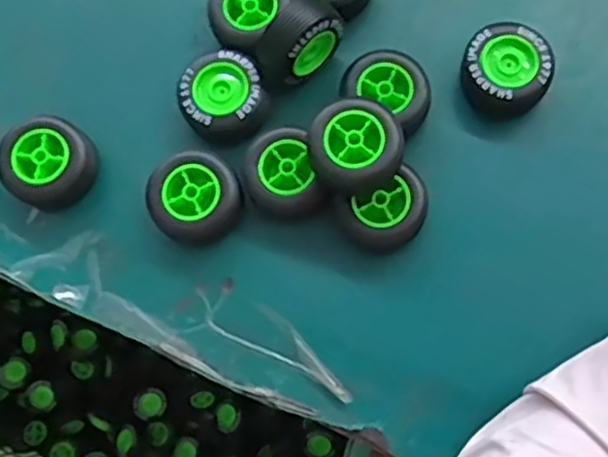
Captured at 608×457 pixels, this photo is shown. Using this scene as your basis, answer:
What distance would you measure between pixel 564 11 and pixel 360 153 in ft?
0.506

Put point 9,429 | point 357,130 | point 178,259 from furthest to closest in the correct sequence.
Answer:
point 9,429 > point 178,259 > point 357,130

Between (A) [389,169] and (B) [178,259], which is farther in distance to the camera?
(B) [178,259]

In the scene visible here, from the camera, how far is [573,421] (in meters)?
0.310

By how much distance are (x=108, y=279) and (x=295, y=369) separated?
115mm

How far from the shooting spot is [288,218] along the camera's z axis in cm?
39.4

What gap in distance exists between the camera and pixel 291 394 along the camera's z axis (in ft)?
1.244

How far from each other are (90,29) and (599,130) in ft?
0.999

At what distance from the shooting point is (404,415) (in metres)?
0.373

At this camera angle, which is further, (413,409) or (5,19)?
(5,19)

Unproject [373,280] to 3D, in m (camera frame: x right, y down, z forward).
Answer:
(0.039, 0.029, 0.394)

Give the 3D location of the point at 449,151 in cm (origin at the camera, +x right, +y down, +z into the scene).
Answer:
(8.2, -4.3, 39.7)

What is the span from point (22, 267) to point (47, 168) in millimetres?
56

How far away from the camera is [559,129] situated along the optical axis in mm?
394

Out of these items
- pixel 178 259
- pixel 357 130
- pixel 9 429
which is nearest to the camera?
pixel 357 130

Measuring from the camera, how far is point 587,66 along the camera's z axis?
0.393 m

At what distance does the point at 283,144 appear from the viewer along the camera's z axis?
38.5cm

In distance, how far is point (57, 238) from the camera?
413mm

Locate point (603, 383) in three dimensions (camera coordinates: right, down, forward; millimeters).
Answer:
(135, 70, 314)

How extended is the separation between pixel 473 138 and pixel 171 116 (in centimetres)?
17.4

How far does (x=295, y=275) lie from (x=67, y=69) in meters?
0.183

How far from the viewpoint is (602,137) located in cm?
39.1
